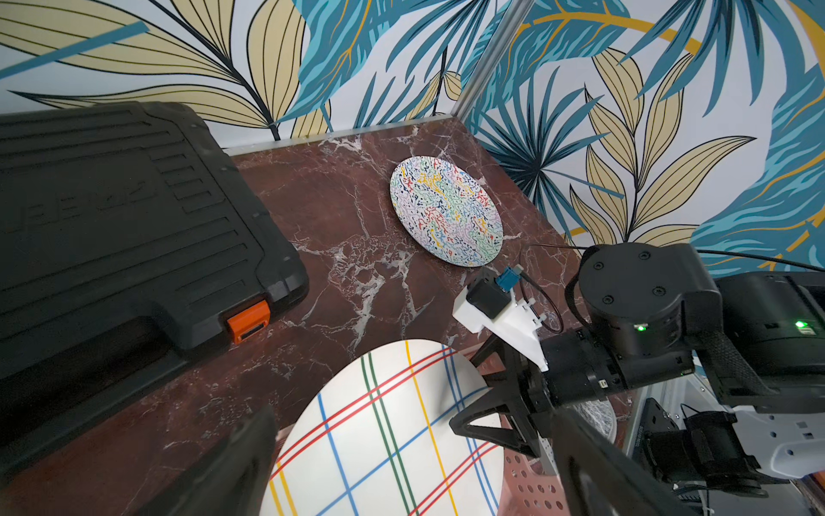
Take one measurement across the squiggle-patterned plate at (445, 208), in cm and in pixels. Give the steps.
Real size ~ 25.2 cm
Edge pixels: (399, 163), (493, 258)
Size in the image = sqrt((493 - 399)**2 + (258 - 163)**2) = 134 px
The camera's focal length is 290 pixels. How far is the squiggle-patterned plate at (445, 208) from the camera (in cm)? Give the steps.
Distance = focal length * real size / size in the image = 290 * 25.2 / 134 = 54.5 cm
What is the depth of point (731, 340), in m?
0.203
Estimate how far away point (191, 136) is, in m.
0.327
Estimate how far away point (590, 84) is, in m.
0.617
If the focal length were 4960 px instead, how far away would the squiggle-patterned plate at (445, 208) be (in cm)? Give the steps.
Distance = focal length * real size / size in the image = 4960 * 25.2 / 134 = 932.8 cm
